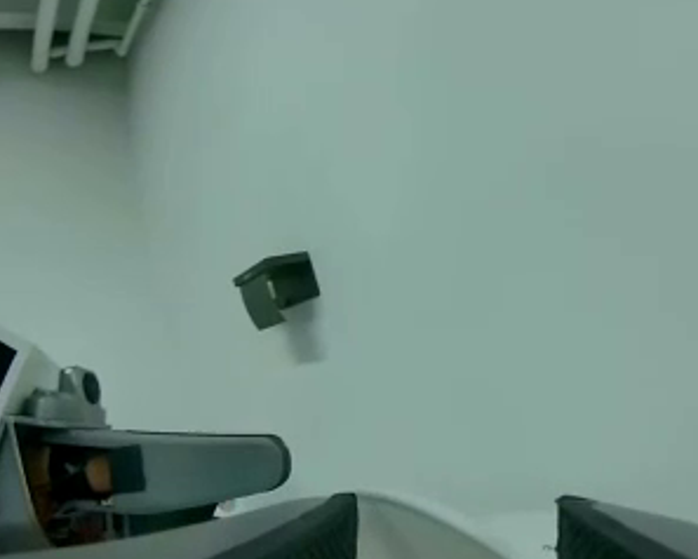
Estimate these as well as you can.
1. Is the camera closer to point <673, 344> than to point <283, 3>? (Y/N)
Y
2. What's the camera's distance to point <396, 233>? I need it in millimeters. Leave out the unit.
621
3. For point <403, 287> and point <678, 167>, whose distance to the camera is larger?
point <403, 287>
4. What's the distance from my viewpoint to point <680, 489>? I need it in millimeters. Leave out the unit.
305
